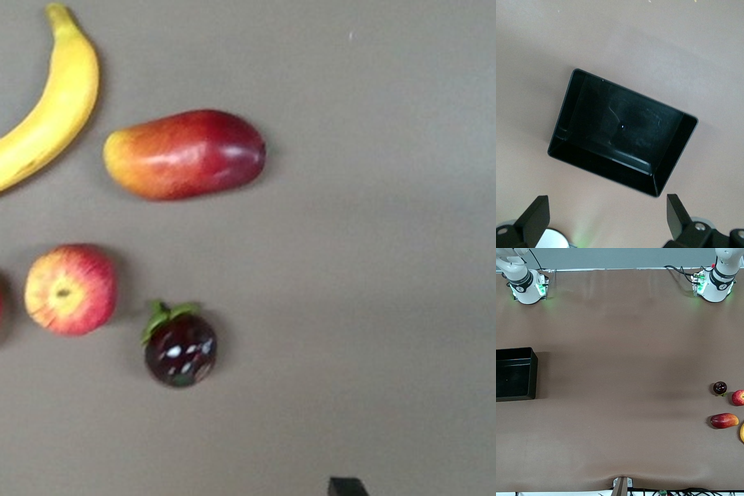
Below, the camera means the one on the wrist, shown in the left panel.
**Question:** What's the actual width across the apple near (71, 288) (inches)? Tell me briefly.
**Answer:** Around 3 inches across.

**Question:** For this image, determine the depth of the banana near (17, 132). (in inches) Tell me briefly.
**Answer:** Approximately 19 inches.

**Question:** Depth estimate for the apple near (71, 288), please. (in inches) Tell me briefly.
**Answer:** Around 19 inches.

